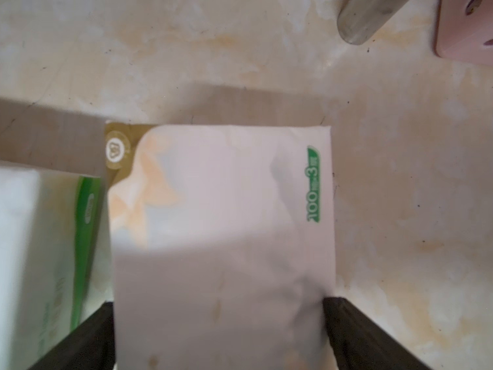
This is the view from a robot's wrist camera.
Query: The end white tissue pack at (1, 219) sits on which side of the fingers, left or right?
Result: Left.
